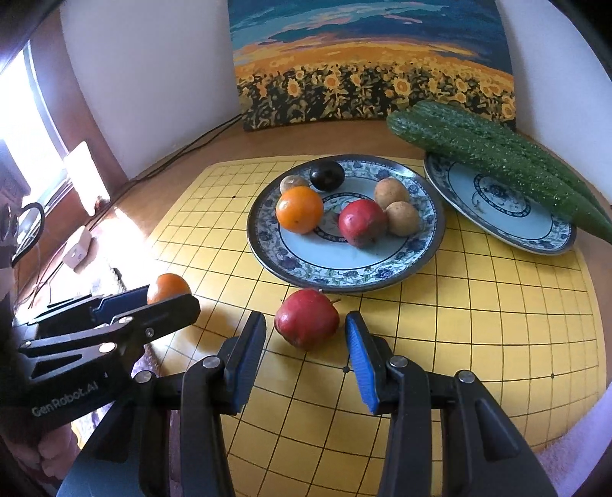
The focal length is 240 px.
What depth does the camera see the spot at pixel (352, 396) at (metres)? About 0.10 meters.
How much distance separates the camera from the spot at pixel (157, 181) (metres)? About 0.34 meters.
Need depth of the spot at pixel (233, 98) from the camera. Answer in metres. About 0.39 meters.
